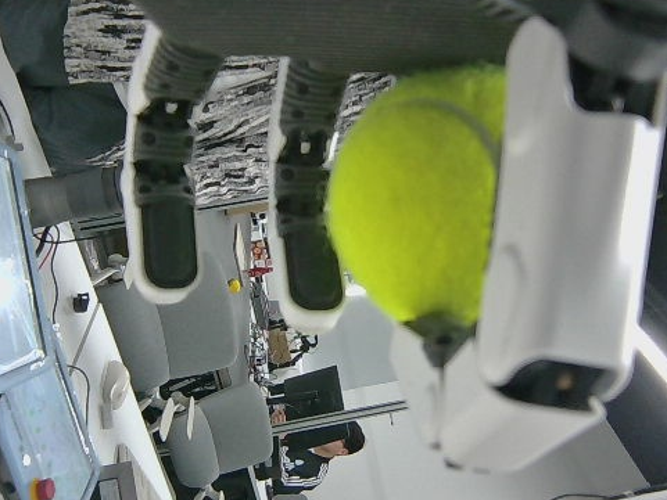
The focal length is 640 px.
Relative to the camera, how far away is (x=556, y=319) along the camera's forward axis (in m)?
0.071

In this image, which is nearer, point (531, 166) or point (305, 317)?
point (531, 166)

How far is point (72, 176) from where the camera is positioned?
89.9 cm

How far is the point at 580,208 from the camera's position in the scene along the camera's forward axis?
7.0cm

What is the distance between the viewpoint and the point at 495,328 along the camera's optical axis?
2.99 inches

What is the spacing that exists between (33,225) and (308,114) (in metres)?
0.807

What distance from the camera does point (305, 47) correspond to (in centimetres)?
9.8

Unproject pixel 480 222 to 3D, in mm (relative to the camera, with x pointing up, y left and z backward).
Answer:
(4, -24, -103)

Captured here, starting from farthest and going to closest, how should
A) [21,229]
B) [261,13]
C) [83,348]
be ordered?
[83,348]
[21,229]
[261,13]

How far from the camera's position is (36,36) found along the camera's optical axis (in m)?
1.115

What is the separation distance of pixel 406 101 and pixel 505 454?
0.057 m

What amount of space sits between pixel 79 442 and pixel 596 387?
963mm

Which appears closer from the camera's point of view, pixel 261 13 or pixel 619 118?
pixel 619 118

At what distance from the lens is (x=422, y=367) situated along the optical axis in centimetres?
10.1

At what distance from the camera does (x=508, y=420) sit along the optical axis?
0.081m

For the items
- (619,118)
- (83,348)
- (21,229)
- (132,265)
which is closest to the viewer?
(619,118)

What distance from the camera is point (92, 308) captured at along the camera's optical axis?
1169mm

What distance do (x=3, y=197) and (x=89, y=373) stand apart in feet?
1.457

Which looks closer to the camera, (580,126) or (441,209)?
(580,126)

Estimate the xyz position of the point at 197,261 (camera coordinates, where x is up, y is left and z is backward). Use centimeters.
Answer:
(-0.3, 4.1, -19.6)

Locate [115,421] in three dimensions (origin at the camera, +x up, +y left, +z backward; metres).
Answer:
(-0.319, 0.404, -1.210)

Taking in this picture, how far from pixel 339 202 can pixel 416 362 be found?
0.104 ft

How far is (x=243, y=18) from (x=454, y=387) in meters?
0.060
